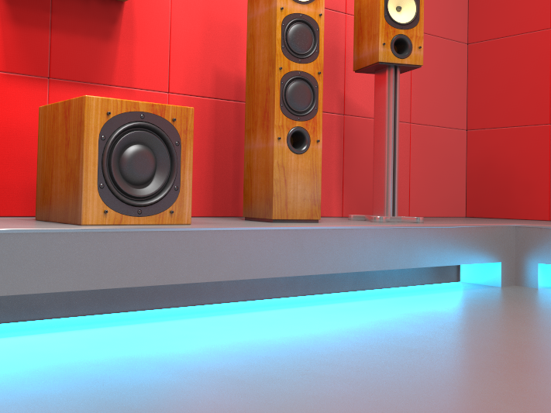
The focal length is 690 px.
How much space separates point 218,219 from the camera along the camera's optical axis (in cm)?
262

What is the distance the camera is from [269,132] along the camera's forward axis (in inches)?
96.7

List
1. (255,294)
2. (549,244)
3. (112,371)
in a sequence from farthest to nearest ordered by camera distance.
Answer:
(549,244)
(255,294)
(112,371)

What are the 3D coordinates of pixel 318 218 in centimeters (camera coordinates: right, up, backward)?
(15, -4, -253)

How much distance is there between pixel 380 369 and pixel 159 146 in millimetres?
962

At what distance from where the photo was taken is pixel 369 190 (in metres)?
3.50

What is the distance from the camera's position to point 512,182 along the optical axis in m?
3.80

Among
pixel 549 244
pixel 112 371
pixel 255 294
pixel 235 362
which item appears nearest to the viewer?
pixel 112 371

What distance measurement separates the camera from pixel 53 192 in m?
2.01

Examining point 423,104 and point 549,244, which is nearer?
point 549,244

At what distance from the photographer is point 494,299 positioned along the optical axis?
8.12ft

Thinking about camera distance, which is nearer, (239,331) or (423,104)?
(239,331)

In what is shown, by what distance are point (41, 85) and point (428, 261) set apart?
153 cm

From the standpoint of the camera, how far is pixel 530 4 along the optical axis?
3.72 metres

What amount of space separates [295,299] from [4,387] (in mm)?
1264

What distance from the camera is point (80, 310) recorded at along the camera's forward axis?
1.89 metres

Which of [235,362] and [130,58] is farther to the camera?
[130,58]

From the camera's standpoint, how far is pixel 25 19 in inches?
92.2

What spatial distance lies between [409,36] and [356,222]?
2.65ft

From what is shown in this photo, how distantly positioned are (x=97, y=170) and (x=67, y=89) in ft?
2.33

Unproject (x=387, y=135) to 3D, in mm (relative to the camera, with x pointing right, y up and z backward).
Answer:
(457, 290, -2845)

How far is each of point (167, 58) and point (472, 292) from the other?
1.49 m

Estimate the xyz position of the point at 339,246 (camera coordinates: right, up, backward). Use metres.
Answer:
(0.21, -0.13, -2.25)
